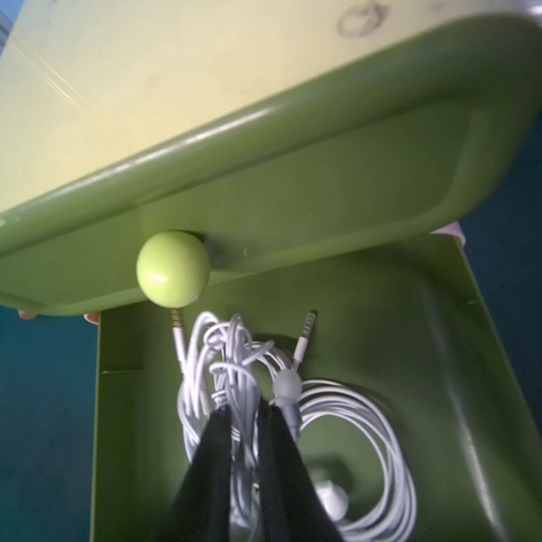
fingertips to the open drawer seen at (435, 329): 12.3cm
